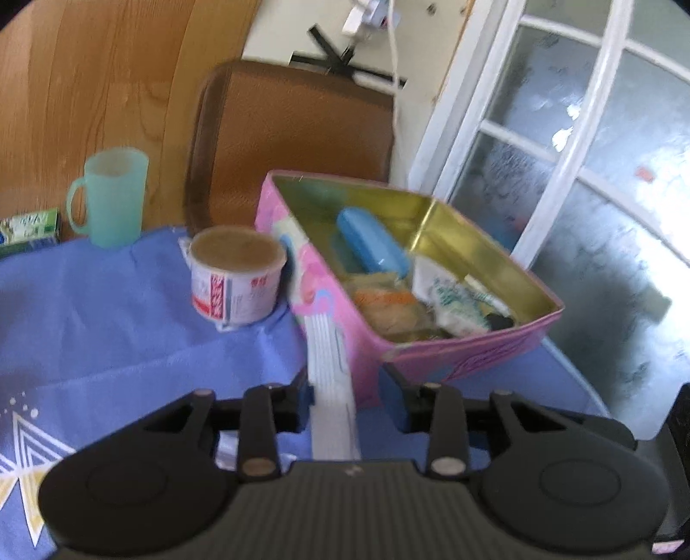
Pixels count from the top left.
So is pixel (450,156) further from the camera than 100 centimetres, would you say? no
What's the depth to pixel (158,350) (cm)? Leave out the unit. 20
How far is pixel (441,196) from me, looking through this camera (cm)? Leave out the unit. 63
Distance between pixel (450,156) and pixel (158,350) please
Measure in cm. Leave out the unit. 61
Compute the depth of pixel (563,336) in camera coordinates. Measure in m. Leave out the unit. 0.45
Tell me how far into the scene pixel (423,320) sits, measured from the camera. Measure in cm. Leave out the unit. 28
